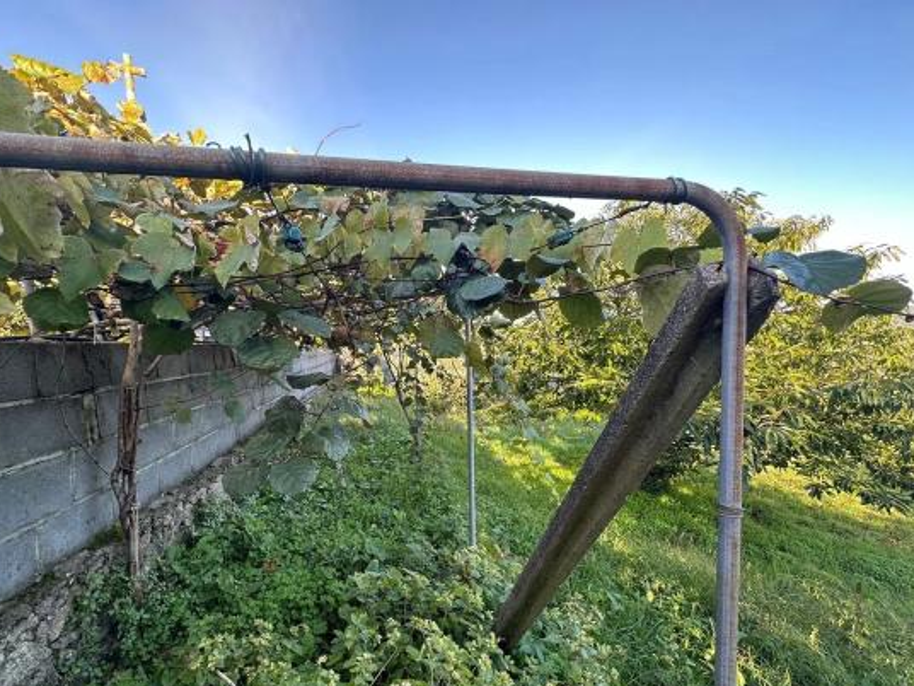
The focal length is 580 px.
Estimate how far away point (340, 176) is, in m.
0.84
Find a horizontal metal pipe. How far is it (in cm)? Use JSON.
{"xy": [299, 166], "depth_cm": 83.3}
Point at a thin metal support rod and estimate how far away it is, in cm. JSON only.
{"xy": [469, 441], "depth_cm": 288.3}
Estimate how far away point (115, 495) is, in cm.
208.0
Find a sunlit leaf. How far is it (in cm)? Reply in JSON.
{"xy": [867, 302], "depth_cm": 94.5}
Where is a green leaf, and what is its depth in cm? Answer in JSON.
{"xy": [819, 268], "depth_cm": 87.3}
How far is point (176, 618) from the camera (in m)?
1.99
